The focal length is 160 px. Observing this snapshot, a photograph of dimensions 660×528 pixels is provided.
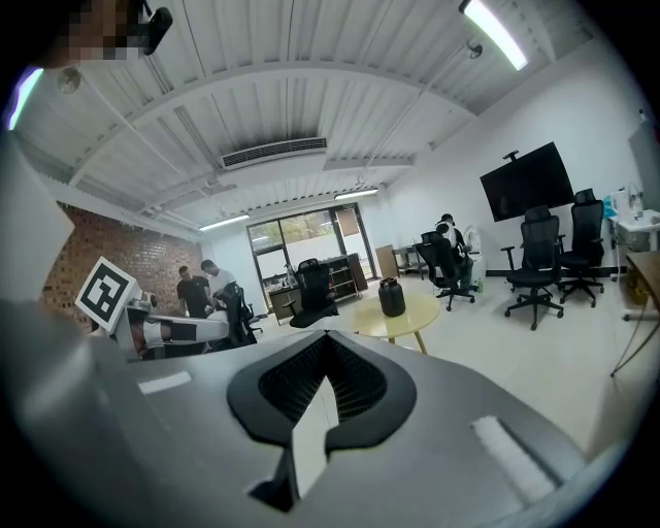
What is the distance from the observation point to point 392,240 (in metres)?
4.74

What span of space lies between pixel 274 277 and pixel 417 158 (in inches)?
192.37

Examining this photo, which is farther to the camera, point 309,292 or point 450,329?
point 309,292

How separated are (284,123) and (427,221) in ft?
11.56

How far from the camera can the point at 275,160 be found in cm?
188.3

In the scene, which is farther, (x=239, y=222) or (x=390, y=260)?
(x=390, y=260)

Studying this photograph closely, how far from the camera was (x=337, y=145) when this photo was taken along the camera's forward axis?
2.35m

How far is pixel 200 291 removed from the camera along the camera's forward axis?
223.7cm

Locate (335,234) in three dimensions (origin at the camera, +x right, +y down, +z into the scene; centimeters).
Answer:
(16.0, -82.8, 481.7)

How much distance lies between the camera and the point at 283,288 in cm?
321.2

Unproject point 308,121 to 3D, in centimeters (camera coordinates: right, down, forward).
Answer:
(-29.1, -187.9, 166.7)

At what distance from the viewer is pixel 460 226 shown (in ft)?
8.34

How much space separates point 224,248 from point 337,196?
11.166ft

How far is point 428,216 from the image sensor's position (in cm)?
327.5

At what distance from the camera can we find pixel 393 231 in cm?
469.0

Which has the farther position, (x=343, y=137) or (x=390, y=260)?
(x=390, y=260)

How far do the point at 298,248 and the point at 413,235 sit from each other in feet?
10.75

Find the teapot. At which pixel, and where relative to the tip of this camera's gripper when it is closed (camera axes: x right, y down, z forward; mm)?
[391, 297], offset (327, 139, 671)
